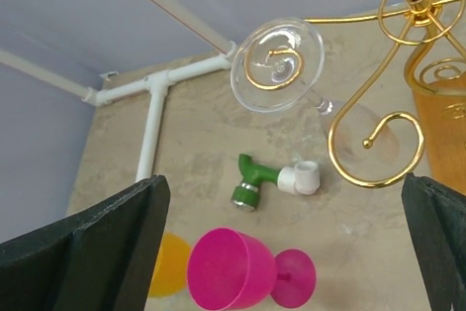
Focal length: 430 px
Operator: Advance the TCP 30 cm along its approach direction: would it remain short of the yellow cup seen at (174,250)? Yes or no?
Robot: no
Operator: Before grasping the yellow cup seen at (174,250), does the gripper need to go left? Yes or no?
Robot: yes
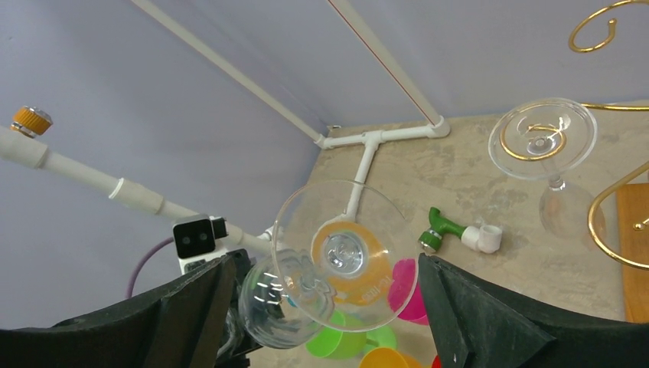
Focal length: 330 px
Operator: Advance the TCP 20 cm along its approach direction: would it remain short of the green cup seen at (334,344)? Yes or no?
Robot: no
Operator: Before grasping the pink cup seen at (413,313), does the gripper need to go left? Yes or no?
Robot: no
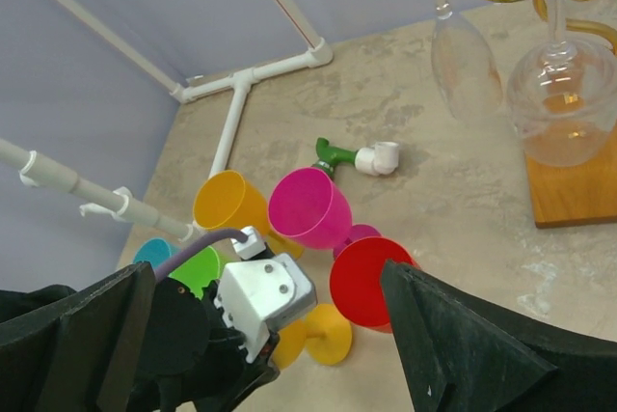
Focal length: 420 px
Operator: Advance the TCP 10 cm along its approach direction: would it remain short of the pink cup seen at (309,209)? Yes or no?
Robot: yes
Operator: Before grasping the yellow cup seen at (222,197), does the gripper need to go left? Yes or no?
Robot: yes
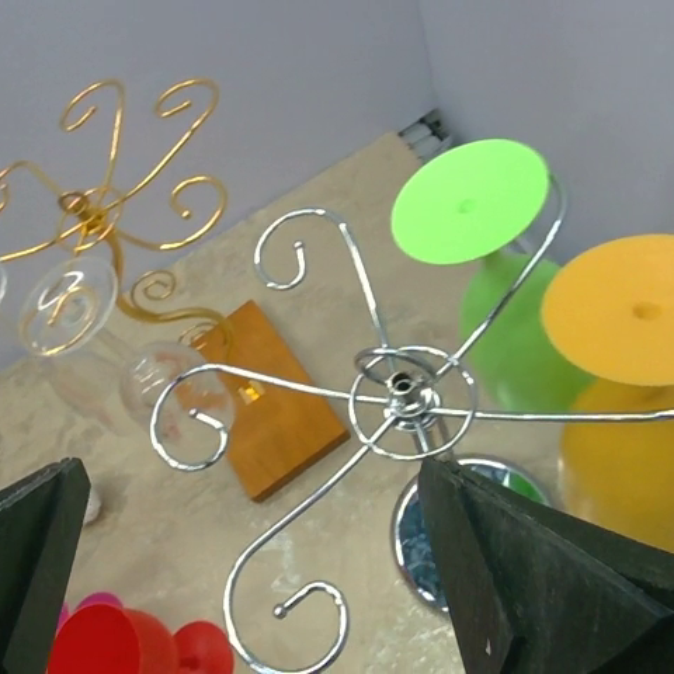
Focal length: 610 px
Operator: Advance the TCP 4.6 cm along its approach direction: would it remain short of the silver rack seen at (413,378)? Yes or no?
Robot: yes
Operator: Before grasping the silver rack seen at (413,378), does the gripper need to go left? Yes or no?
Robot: no
